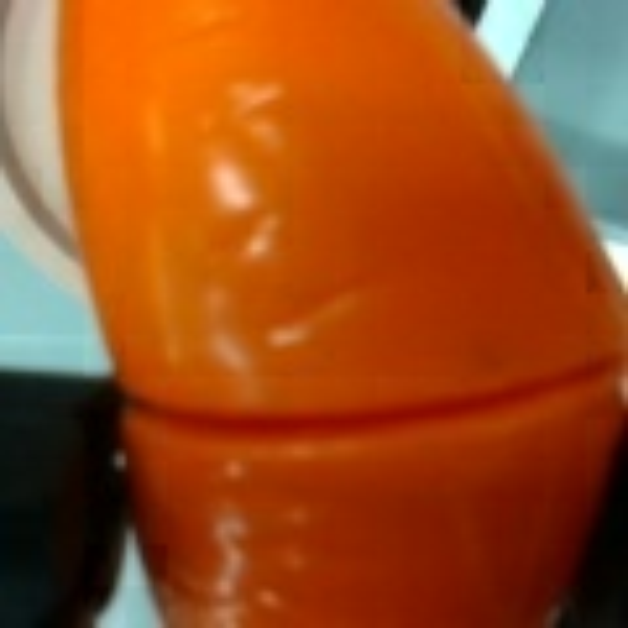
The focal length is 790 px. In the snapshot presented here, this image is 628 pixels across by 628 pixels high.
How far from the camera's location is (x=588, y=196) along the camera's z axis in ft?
0.81

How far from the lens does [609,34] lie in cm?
24.0

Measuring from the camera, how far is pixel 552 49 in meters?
0.25

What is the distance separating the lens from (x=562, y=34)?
0.24m

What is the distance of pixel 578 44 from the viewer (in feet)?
0.80

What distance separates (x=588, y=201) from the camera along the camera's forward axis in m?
0.25
